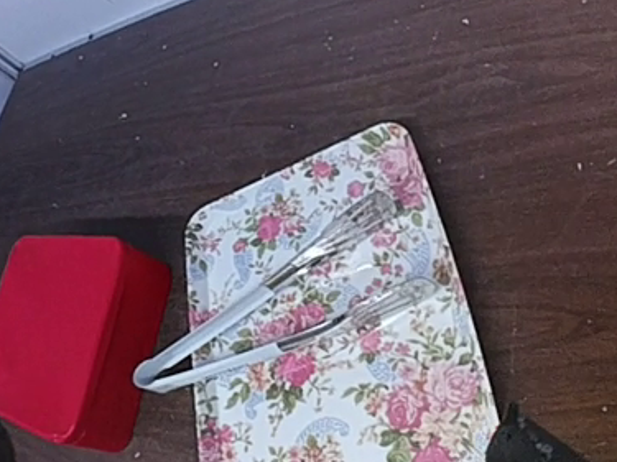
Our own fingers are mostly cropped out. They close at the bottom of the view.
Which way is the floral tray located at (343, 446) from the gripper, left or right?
right
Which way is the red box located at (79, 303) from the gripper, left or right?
left
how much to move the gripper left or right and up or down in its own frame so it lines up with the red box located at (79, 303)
left: 140 mm, down: 209 mm
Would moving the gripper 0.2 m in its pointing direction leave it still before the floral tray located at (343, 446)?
no
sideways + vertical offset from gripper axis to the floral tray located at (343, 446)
right: 66 mm, down: 219 mm
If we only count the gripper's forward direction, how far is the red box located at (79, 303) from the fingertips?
~304 mm
